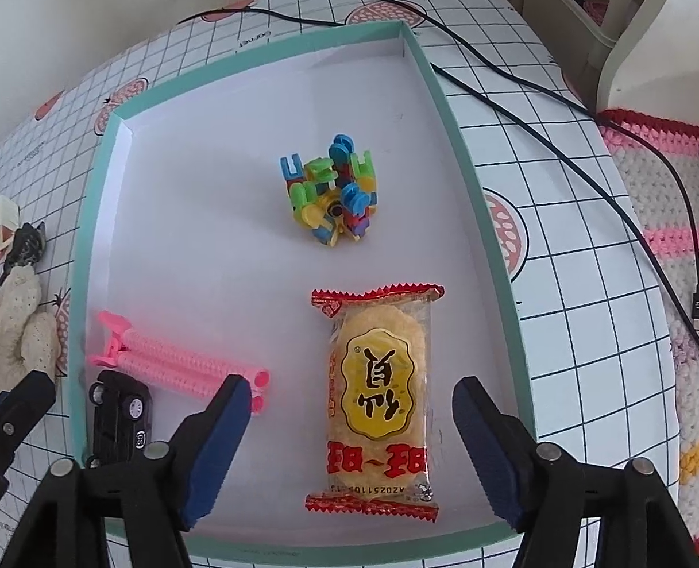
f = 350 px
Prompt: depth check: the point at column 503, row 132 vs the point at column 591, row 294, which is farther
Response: The point at column 503, row 132.

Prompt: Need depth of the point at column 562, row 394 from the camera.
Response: 14 cm.

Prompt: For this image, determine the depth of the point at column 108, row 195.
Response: 20 cm.

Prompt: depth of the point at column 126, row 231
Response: 20 cm.

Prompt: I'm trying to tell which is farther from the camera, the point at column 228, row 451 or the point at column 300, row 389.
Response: The point at column 300, row 389.

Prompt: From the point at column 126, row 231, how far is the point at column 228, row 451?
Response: 18 cm.

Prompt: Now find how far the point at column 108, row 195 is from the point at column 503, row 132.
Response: 27 cm.

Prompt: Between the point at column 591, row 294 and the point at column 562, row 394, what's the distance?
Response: 5 cm.

